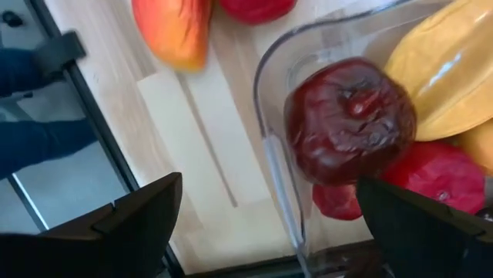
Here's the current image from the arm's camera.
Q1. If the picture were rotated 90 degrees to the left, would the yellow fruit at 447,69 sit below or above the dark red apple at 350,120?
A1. above

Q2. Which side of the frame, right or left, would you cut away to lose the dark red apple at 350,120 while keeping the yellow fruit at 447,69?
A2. left

